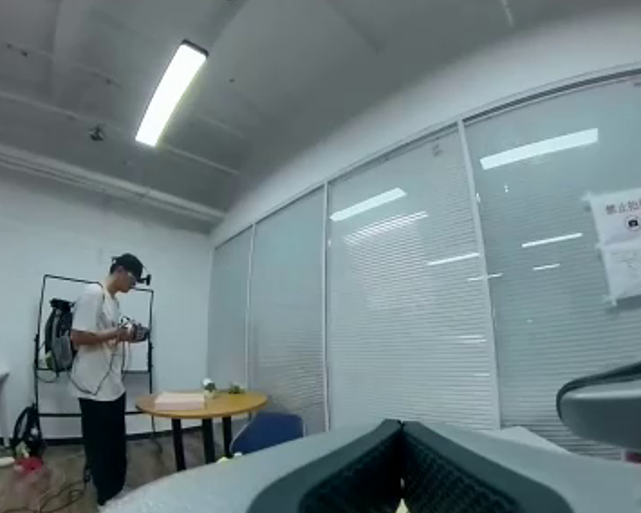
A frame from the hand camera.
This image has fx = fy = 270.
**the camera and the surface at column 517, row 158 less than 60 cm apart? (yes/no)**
No

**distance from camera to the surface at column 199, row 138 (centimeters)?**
The camera is 333.1 cm from the surface at column 199, row 138.

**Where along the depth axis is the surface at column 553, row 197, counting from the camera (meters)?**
Depth: 0.934 m.

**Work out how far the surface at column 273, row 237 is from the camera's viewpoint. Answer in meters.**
I'd estimate 2.527 m.

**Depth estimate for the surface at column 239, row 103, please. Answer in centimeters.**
The camera is 287.6 cm from the surface at column 239, row 103.

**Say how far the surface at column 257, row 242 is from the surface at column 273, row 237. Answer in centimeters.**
Roughly 27.3 cm in a straight line.

